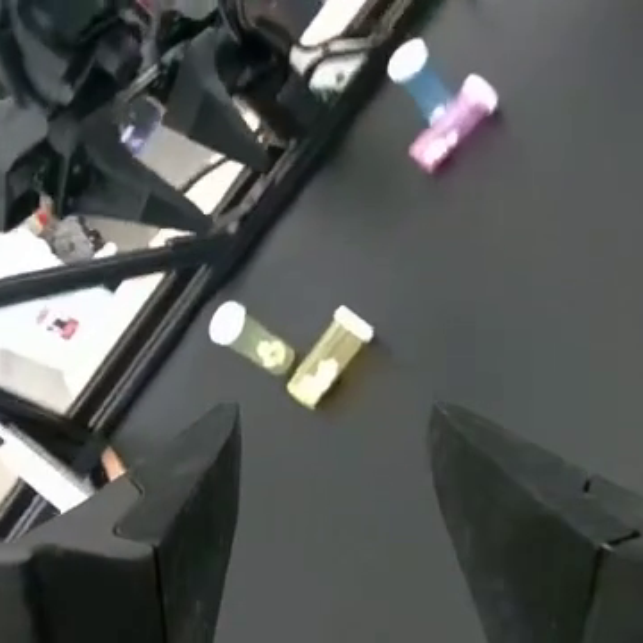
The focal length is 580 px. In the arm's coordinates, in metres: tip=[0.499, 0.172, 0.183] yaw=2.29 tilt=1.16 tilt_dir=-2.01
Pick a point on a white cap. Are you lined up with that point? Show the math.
White cap: pixel (411, 54)
Where the gripper would land if lowered vertically: (636, 588)
Error right in the picture ≈ -0.012 m
Error up in the picture ≈ 0.323 m
Picture right, in the arm's axes = (cos(yaw), sin(yaw)) = (cos(2.29), sin(2.29)) = (-0.659, 0.752)
Picture up, in the arm's axes = (-sin(yaw), cos(yaw)) = (-0.752, -0.659)
Move = error right × picture right + error up × picture up = -0.012 × (-0.659, 0.752) + 0.323 × (-0.752, -0.659) = (-0.235, -0.222) m
Target = tip + move = (0.499, 0.172) + (-0.235, -0.222) = (0.264, -0.050) m
Distance to move = √((-0.235)² + (-0.222)²) = 0.323 m
Lined up (within 0.02 m)? 0.323 ≥ 0.02, so no
